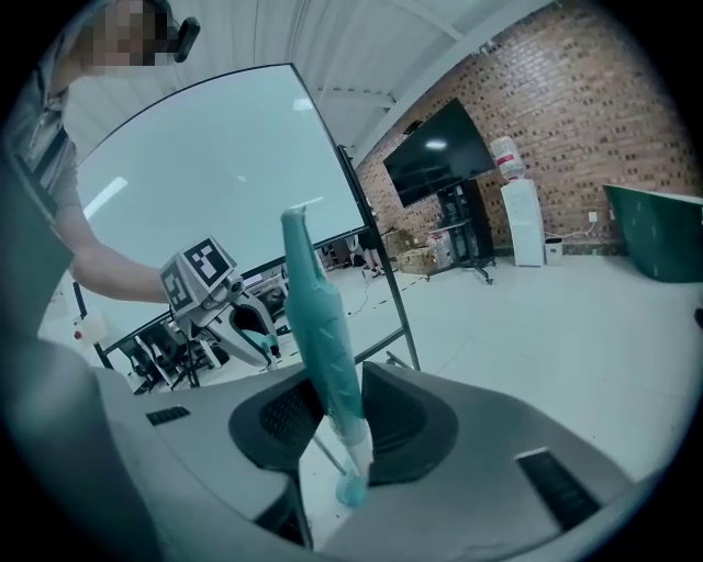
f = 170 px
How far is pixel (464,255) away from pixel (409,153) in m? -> 1.37
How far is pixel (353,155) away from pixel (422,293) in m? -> 3.25
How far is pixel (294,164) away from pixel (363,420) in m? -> 0.62
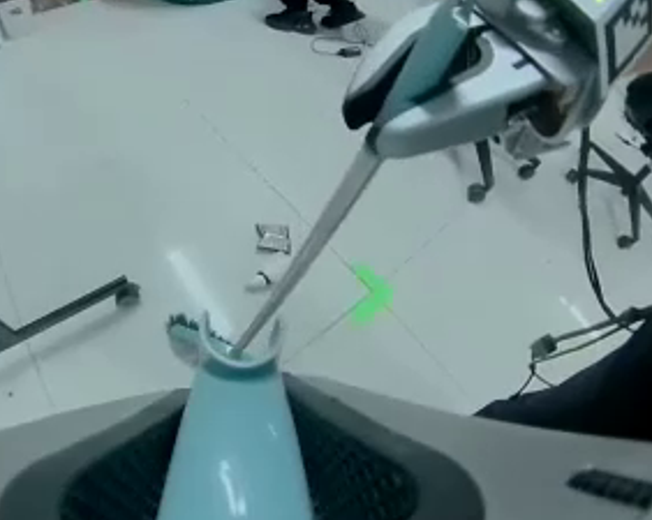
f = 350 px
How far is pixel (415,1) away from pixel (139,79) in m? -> 2.40
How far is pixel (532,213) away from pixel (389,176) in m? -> 0.59
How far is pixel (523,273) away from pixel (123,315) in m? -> 1.16
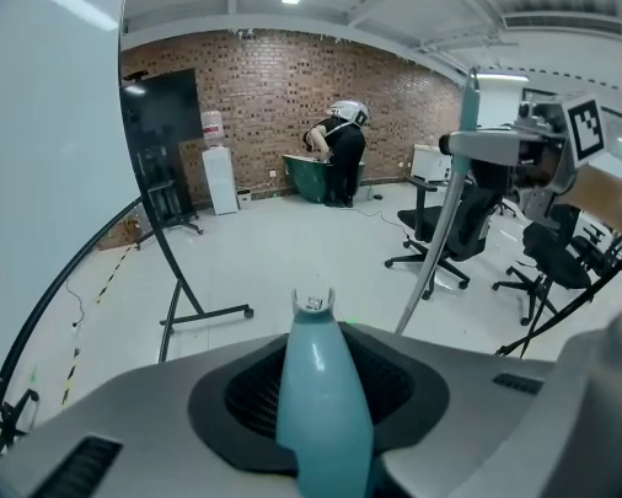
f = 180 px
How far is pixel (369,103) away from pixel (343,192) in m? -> 1.66
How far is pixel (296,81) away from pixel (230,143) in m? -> 1.22
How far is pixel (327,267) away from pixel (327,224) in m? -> 0.70
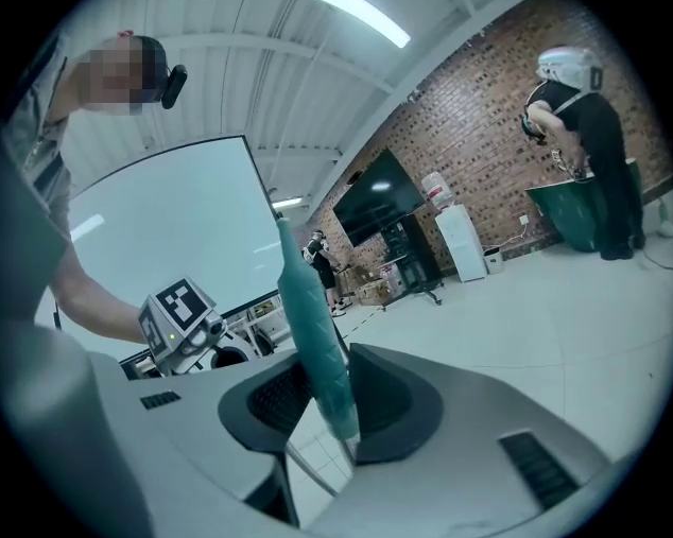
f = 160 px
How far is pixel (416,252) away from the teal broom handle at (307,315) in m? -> 2.08
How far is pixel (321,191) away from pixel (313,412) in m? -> 3.60
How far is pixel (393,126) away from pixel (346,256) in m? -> 2.53
